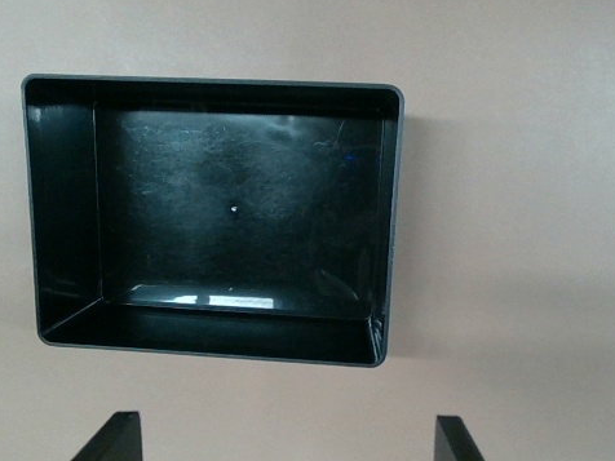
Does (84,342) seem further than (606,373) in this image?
No

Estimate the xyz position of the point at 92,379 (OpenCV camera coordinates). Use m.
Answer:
(-0.246, 0.170, 0.574)

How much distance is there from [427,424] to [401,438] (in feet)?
0.110

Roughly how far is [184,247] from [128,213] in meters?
0.068

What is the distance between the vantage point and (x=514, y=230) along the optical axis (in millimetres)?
501

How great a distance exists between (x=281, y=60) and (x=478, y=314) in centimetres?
33.0

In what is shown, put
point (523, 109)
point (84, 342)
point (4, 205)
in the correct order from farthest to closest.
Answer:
point (4, 205), point (523, 109), point (84, 342)

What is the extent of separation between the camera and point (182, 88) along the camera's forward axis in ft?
1.415

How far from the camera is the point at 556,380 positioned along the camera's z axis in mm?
520

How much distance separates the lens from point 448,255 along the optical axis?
51.1cm

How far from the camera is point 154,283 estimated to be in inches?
21.50

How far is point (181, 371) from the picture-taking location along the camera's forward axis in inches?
22.11

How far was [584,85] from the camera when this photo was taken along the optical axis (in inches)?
18.62

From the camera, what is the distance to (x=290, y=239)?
524 mm

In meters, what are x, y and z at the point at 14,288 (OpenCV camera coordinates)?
(-0.326, 0.065, 0.565)

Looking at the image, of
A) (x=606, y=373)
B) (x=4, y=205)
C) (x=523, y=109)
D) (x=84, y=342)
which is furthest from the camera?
(x=4, y=205)

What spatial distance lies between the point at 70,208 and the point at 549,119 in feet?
1.558

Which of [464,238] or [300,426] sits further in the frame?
[300,426]

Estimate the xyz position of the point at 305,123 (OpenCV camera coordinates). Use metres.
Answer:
(-0.001, -0.107, 0.504)

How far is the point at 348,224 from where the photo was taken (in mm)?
515

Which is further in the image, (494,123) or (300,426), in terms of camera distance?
(300,426)

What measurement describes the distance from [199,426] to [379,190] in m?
0.337

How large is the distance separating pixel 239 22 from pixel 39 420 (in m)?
0.503
